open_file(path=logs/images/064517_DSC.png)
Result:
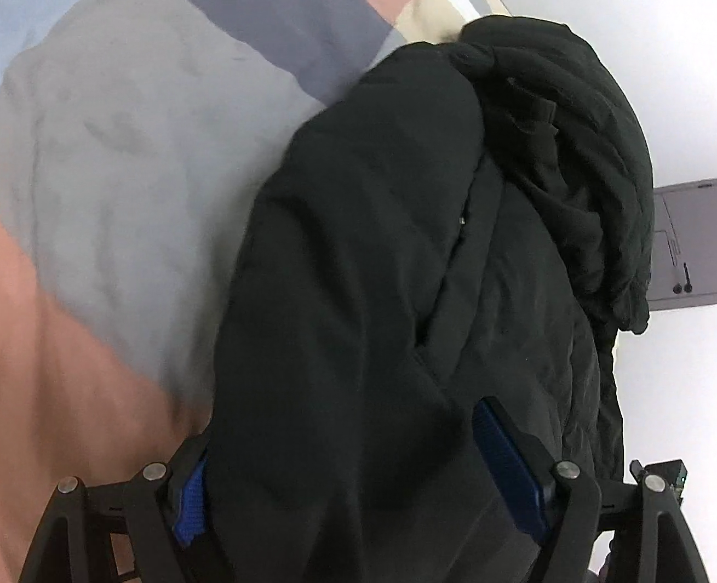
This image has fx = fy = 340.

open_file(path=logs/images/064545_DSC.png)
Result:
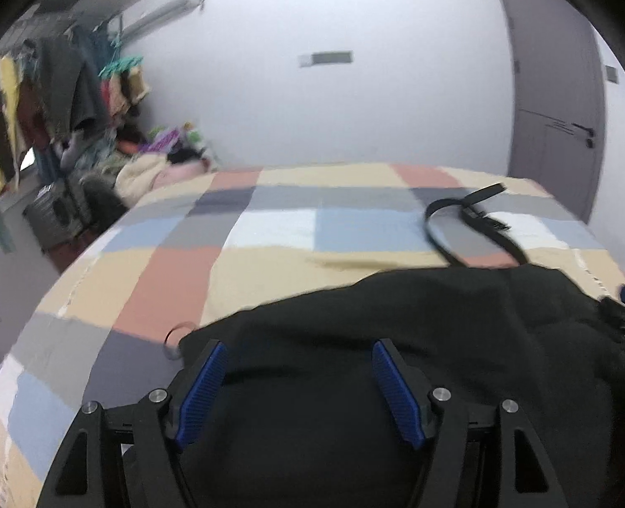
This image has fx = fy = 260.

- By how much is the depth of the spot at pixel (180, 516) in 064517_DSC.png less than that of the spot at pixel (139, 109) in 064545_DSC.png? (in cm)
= 137.2
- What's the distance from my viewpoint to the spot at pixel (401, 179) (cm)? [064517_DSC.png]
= 13.3
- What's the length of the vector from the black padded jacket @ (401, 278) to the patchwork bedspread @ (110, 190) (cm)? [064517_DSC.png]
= 12.3
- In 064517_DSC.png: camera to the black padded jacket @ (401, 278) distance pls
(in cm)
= 12.1
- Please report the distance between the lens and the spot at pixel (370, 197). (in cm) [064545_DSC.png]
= 63.1
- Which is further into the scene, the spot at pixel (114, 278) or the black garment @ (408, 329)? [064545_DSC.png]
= spot at pixel (114, 278)
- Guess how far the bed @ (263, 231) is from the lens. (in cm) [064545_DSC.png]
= 53.1
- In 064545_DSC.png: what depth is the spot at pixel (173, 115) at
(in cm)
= 153.6
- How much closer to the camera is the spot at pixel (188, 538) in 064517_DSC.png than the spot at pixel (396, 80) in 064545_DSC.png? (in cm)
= 126.0
